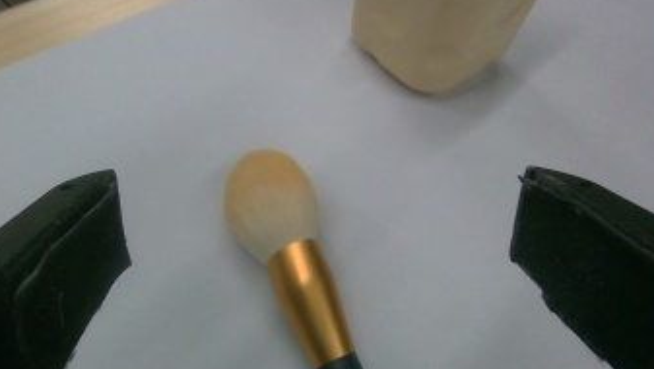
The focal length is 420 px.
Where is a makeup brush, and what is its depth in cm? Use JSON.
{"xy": [268, 191], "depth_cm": 17.7}
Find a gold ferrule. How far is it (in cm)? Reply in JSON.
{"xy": [297, 265], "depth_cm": 16.8}
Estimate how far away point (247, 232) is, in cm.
17.8
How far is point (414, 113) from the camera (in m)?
0.250
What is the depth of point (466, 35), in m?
0.217
